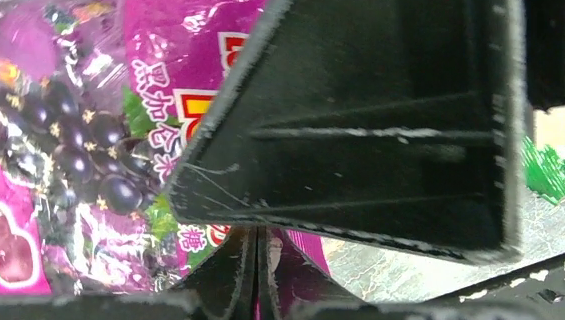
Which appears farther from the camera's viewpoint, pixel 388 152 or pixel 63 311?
pixel 388 152

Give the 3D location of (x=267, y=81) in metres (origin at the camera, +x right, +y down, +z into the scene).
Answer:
(-0.003, -0.015, 0.086)

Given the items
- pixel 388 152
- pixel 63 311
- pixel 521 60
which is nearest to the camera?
pixel 63 311

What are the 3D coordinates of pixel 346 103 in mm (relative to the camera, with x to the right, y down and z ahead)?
(12, -11, 84)

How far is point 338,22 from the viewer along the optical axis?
0.077 meters

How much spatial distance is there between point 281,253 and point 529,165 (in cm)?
16.1

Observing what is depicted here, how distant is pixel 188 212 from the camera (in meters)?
0.109

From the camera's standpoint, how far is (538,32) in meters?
0.085

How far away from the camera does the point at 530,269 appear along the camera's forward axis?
0.765 feet

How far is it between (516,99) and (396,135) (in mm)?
22

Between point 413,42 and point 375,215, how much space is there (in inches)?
1.37

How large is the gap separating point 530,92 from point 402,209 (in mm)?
37

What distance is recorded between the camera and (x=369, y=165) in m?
0.087

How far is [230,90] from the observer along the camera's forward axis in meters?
0.088

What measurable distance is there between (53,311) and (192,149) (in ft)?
0.223

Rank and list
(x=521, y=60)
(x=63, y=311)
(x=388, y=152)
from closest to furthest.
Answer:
(x=63, y=311)
(x=521, y=60)
(x=388, y=152)

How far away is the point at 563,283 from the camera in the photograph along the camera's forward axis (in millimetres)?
234

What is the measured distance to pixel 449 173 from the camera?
82 millimetres

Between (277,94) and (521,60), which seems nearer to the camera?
(521,60)

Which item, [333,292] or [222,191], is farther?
[222,191]

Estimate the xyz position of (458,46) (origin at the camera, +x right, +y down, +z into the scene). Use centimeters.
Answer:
(2.9, -1.9, 7.4)

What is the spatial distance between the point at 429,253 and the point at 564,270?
0.654ft

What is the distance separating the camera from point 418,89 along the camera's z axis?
79mm
